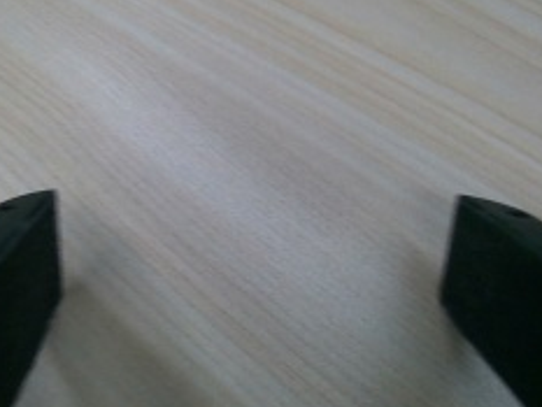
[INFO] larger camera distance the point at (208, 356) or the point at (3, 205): The point at (208, 356).
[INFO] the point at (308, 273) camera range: 110 millimetres.
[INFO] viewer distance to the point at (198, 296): 104 millimetres.
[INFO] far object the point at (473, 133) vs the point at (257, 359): The point at (473, 133).
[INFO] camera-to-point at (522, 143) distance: 130 millimetres.
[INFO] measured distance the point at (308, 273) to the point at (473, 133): 55 millimetres.
